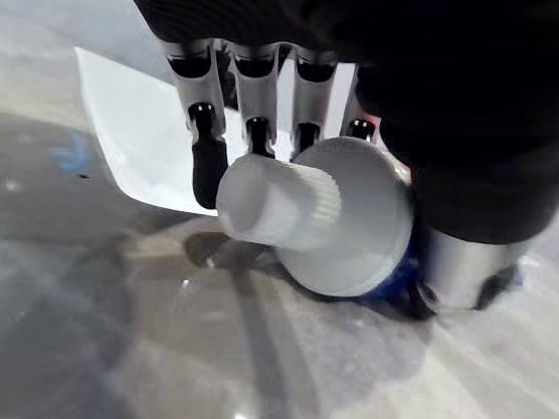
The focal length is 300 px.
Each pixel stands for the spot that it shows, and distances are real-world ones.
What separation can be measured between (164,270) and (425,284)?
0.084m

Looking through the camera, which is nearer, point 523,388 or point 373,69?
point 373,69

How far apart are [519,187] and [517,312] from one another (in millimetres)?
167

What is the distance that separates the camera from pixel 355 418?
0.303 feet

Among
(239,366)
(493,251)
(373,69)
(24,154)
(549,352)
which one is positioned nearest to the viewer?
(373,69)

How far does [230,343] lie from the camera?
87mm

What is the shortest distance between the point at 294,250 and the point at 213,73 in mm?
66

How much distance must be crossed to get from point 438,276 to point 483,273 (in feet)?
0.041

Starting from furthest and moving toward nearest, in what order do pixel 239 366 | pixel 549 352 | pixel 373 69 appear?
1. pixel 549 352
2. pixel 239 366
3. pixel 373 69

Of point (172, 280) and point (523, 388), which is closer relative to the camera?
point (172, 280)

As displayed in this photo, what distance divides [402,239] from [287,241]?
0.031 meters

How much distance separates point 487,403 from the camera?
0.385 feet

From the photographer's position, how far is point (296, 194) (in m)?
0.078

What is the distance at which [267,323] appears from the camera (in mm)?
107

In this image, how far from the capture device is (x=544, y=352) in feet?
0.535

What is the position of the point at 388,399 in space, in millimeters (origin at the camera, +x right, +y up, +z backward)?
(36, -63, -102)

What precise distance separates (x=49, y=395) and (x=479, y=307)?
14.3 cm

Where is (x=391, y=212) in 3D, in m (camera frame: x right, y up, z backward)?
(0.031, -0.001, -0.084)

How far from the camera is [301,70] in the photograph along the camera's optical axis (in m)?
0.133

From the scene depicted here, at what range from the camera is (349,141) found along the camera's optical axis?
0.313 feet

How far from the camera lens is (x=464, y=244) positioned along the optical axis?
7.1cm

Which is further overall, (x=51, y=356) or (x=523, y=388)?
(x=523, y=388)

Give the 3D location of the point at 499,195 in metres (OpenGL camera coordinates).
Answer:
(0.049, 0.003, -0.069)
